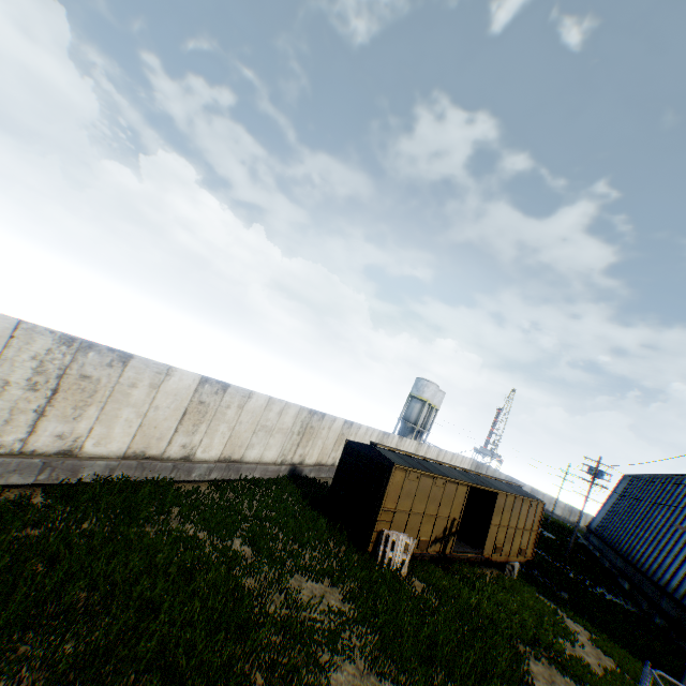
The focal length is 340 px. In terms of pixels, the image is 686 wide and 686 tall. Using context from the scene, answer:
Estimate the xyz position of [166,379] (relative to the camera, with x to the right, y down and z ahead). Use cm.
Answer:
(-532, 112, 1035)

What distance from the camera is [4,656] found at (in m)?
4.67

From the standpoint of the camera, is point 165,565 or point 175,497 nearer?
point 165,565

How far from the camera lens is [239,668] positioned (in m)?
5.79

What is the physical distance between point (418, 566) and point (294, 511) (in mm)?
5419

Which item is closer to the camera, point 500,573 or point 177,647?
point 177,647

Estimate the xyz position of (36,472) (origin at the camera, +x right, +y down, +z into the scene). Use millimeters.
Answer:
(-7374, 3113, 8266)

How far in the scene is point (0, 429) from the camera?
7492mm

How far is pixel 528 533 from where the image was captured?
19.2 metres

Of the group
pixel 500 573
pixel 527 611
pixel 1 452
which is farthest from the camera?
pixel 500 573

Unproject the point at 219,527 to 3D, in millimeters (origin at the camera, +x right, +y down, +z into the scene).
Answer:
(-3691, 5513, 10227)

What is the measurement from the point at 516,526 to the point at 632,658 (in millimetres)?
6058

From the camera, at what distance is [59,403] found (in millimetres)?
8250

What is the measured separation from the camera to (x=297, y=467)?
17.8 metres

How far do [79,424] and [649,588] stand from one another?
3827cm

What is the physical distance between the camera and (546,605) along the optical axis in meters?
15.7

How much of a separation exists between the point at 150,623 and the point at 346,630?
5.10 meters

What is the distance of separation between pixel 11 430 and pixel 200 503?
5.40 meters

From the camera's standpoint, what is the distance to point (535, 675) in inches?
405

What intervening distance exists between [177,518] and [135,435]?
8.75ft

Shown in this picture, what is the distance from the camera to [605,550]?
3931cm

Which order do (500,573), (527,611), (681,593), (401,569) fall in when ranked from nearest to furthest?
1. (401,569)
2. (527,611)
3. (500,573)
4. (681,593)
